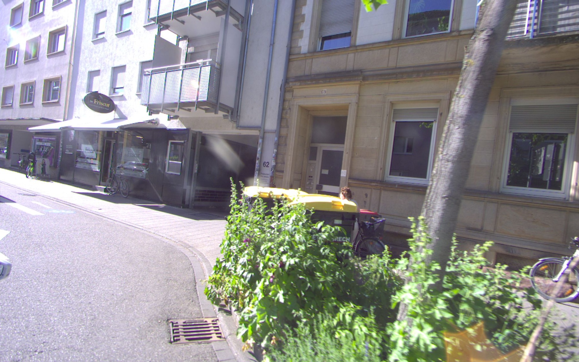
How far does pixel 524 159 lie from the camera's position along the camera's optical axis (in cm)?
1036

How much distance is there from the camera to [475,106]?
206 centimetres

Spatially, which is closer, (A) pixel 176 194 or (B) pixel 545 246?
(B) pixel 545 246

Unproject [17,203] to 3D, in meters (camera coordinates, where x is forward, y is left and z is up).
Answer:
(8.53, 7.84, -0.40)

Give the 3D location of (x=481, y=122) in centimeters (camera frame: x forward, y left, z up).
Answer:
(206, -132, 45)

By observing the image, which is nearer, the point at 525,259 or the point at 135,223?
the point at 525,259

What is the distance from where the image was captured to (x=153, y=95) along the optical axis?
978cm

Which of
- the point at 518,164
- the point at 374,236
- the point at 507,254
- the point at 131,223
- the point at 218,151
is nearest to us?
the point at 374,236

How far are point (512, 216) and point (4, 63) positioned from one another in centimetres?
3135

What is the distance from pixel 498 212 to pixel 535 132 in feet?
5.30

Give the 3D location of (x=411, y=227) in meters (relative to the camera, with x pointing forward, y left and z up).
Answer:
(6.60, -2.67, -0.83)

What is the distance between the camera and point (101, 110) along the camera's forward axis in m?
12.9

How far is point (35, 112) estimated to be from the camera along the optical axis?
18.3 metres

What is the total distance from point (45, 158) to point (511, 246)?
76.9 ft

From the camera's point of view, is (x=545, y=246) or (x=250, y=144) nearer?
(x=545, y=246)

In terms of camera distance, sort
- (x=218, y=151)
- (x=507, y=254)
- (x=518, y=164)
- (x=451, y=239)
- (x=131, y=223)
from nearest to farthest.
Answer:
1. (x=451, y=239)
2. (x=507, y=254)
3. (x=131, y=223)
4. (x=518, y=164)
5. (x=218, y=151)

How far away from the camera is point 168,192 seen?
11.2m

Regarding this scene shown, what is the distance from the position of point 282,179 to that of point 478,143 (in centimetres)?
661

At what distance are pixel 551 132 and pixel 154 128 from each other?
12132mm

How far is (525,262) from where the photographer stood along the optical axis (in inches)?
220

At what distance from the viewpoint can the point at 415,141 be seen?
40.2 ft

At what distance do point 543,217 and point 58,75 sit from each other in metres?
22.1

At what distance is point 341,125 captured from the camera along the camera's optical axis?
8.41m
